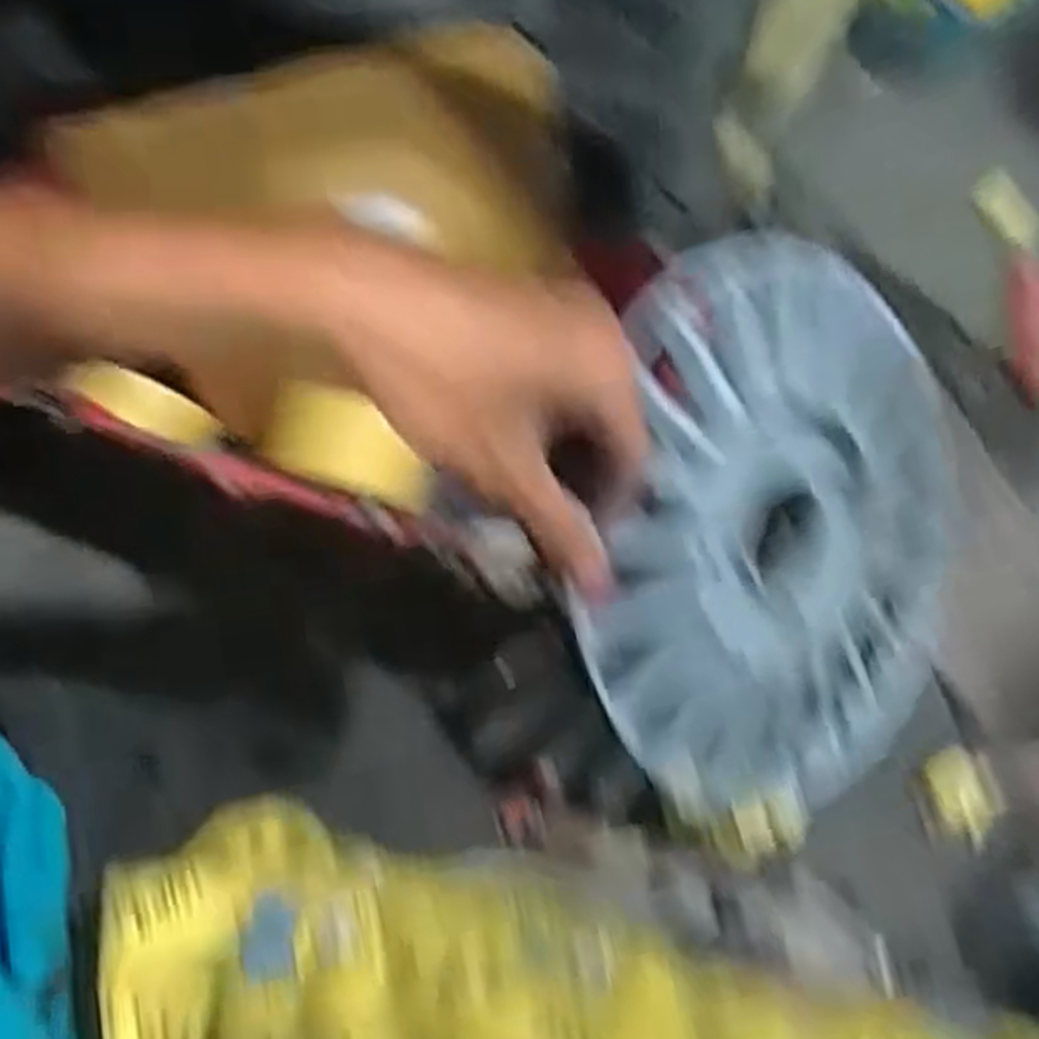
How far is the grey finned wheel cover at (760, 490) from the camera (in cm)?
61.7
